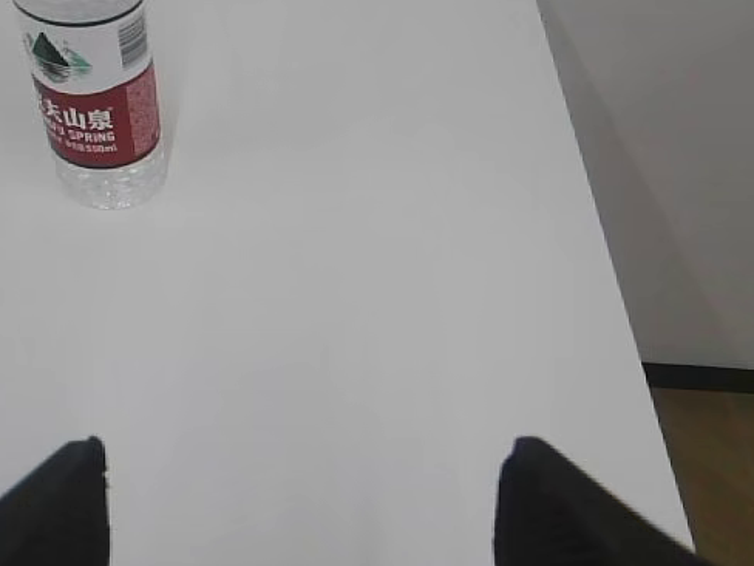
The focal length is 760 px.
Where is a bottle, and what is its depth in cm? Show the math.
Location: (90, 95)
Edges: (36, 89), (155, 74)
Span in pixels = sqrt((155 - 36)**2 + (89 - 74)**2) = 120 px
Physical span ~ 6.1 cm
Depth = focal length * physical span / span in pixels = 760 * 6.1 / 120 = 38.6 cm
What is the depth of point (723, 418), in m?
1.329
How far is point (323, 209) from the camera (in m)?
0.461
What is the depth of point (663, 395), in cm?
134.7
